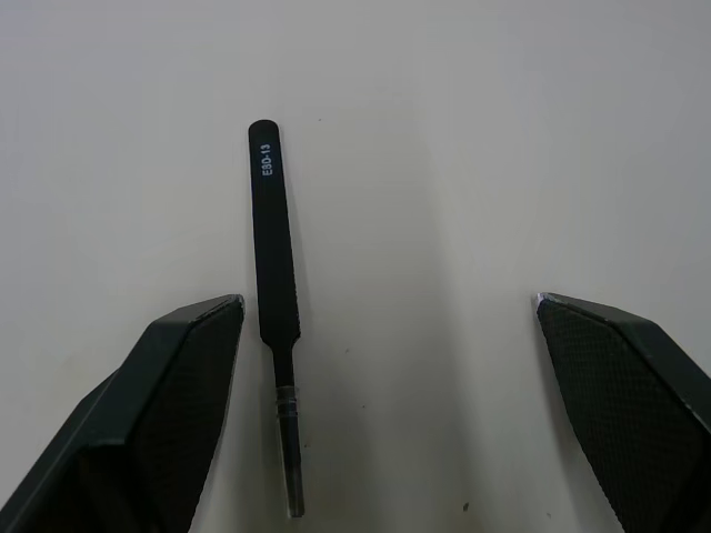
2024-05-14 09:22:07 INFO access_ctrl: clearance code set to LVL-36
Question: For this image, determine the depth of the point at (428, 466). Measure in cm.
Answer: 9.1 cm

Question: quick q: the point at (397, 315) under 4 cm from the cam? Write 1 for yes and 0 for no.
Answer: 0

Question: Where along the depth axis is the tweezers seen at (273, 278), counting from the camera? Measure in cm.
Answer: 10.2 cm

Question: Of the point at (488, 472) and the point at (237, 229), which has the smaller depth?
Answer: The point at (488, 472)

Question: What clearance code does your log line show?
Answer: LVL-36

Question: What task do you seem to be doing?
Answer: I seem to be getting ready to pick up a slim black tool.

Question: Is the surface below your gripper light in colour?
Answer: Yes, the surface is whitish grey.

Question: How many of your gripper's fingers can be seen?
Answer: Two gripper fingers can be seen.

